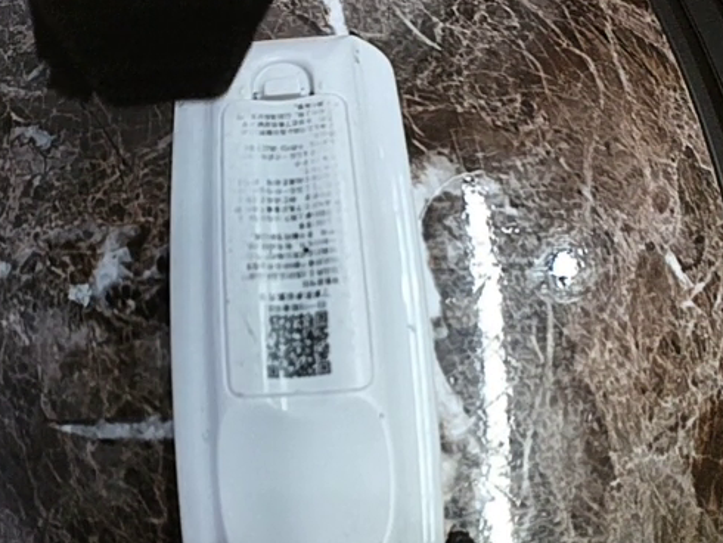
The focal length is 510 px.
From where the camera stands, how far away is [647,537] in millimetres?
99

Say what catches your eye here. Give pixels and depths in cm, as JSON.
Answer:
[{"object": "back cover", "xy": [298, 230], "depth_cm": 8.6}, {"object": "remote control", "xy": [306, 365], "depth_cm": 8.2}]

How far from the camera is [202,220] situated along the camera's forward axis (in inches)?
3.50

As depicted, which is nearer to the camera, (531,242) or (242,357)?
(242,357)

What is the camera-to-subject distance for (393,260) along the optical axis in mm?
90

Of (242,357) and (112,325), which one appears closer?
(242,357)

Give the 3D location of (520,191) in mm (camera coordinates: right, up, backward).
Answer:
(39, 20, -118)

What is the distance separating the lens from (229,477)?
7.8 centimetres

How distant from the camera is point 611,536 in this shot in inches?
3.89

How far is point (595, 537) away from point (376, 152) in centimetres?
9.9

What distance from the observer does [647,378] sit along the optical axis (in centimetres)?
10.9

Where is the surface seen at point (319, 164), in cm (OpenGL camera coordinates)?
(-0.7, 1.9, -8.9)

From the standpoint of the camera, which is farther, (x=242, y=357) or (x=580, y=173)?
(x=580, y=173)

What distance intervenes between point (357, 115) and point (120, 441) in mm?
84

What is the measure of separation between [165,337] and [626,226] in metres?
0.12

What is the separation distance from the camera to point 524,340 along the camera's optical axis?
10.9cm

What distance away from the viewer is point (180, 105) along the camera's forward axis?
96 millimetres

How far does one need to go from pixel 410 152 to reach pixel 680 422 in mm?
96
